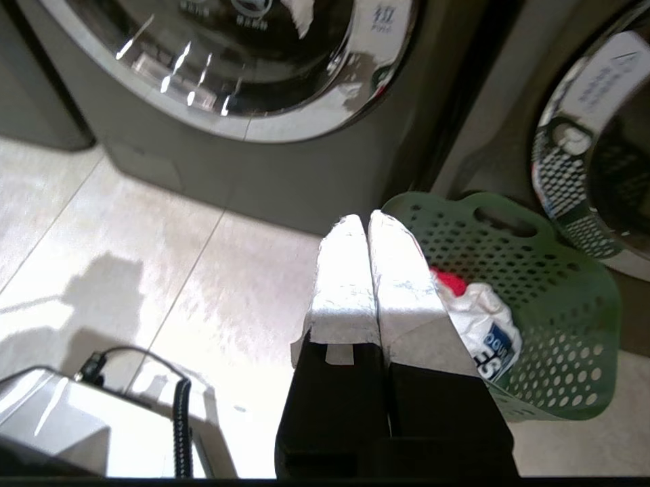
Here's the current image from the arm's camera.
Say which is nearer to the lens: the basket @ [545, 284] or point [262, 220].
A) the basket @ [545, 284]
B) point [262, 220]
A

Can you tell how far point [225, 119] is from the camera?
A) 5 inches
B) 28 inches
C) 9 inches
D) 16 inches
B

How much further from the lens than point [558, 203] is point [57, 146]?
A) 8 inches
B) 2 inches
C) 4 inches
D) 16 inches
D

Distance of point [487, 249] from the lens?
A) 31 inches
B) 47 inches
C) 20 inches
A

depth check: point [430, 83] beyond point [22, 224]?
A) Yes
B) No
B

